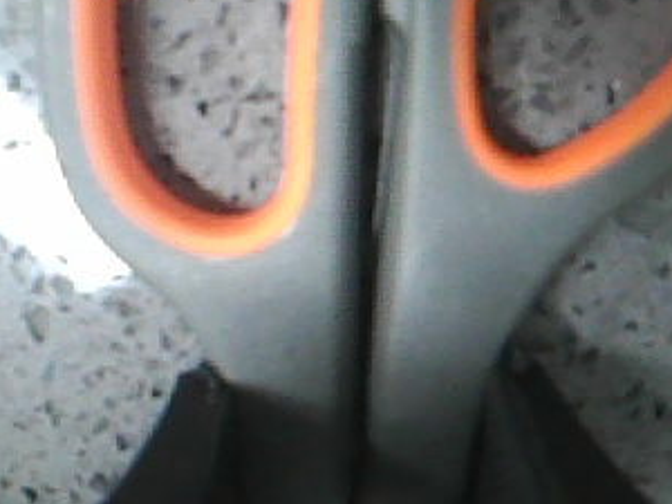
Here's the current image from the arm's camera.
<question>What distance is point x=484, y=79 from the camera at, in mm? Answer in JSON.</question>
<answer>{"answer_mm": 119}</answer>
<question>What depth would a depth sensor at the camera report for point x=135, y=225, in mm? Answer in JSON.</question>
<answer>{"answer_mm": 113}</answer>
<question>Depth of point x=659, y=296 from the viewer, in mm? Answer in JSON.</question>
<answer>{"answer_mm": 127}</answer>
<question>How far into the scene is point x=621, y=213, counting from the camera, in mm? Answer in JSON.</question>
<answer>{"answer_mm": 123}</answer>
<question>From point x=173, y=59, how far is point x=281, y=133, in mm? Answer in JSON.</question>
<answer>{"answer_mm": 14}</answer>
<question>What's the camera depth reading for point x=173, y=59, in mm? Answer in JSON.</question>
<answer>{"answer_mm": 120}</answer>
